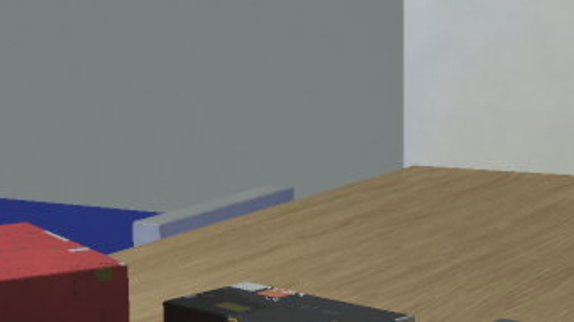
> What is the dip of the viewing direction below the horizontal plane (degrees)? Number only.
8
